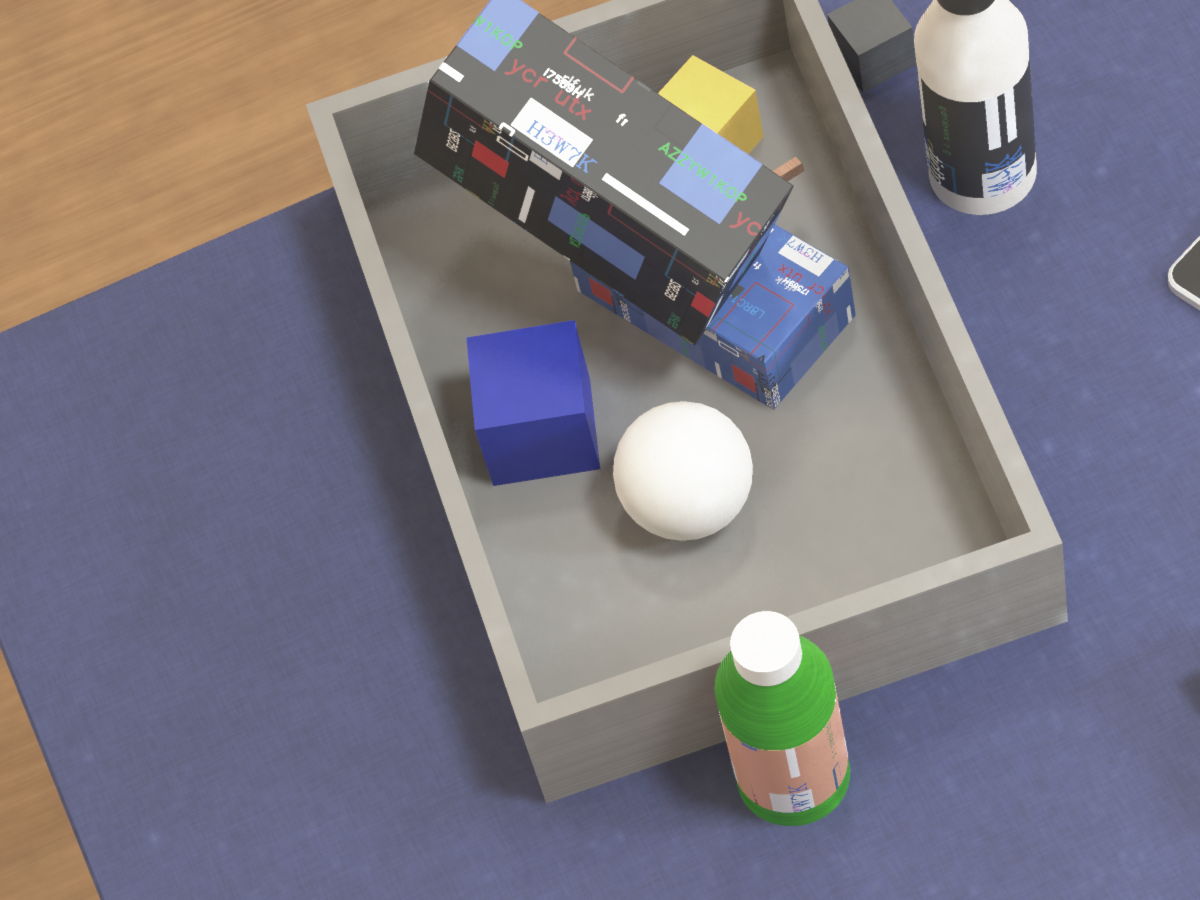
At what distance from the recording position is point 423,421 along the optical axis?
176.1 centimetres

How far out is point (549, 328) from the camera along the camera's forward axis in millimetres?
1800

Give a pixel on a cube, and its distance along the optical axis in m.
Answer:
(532, 403), 1.779 m

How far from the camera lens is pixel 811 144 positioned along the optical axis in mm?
1901

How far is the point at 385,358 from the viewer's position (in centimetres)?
187.3

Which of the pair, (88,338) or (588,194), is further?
(88,338)

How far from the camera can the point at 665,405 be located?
5.790ft

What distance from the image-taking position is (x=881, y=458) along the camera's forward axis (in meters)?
1.799

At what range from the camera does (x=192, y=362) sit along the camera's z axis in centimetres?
188.9

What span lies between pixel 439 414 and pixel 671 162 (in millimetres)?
208

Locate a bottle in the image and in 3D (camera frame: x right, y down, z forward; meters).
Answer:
(782,722), at (0.080, 0.120, 1.625)

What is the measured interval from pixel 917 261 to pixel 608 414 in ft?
0.581

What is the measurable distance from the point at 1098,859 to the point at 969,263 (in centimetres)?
33.3

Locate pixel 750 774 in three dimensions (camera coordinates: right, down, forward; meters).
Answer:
(0.068, 0.147, 1.672)

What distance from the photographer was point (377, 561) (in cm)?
181.2

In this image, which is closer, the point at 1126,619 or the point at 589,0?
the point at 1126,619

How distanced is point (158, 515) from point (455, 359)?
16.8 centimetres

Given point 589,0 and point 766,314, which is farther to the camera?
point 589,0

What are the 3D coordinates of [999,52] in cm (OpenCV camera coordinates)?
(19.1, -19.0, 176.7)
